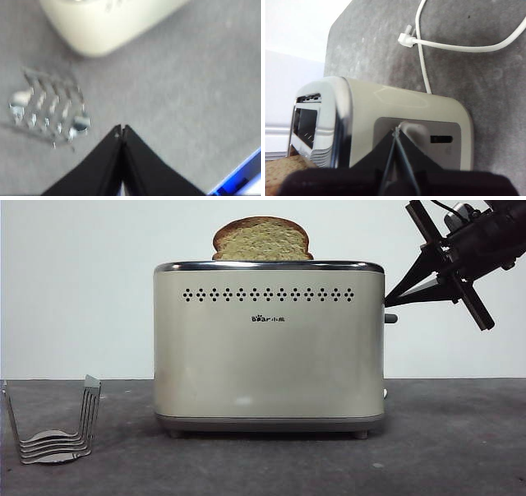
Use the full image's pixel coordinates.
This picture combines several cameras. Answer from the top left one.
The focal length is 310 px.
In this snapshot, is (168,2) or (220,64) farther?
(220,64)

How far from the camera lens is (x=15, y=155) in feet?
1.394

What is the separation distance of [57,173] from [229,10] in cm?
34.8

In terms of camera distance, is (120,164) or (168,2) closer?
(120,164)

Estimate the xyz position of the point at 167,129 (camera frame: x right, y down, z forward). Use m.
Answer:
(0.050, 0.043, 0.436)

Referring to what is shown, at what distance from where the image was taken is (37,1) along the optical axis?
48.2 cm

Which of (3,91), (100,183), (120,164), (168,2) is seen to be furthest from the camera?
(3,91)

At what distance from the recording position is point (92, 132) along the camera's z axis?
0.434 m

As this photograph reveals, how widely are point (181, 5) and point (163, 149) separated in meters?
0.223

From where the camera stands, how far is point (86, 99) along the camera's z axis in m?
0.445

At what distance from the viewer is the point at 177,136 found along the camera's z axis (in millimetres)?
434

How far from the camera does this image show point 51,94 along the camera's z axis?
446 mm

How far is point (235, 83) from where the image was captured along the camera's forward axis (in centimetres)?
45.3

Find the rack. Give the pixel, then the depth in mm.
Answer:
[47, 114], 439 mm

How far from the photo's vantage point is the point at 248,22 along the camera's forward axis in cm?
47.6

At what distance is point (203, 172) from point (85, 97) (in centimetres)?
18.8

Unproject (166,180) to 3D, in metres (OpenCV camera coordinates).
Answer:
(0.010, 0.022, 0.088)

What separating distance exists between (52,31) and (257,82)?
0.310 metres
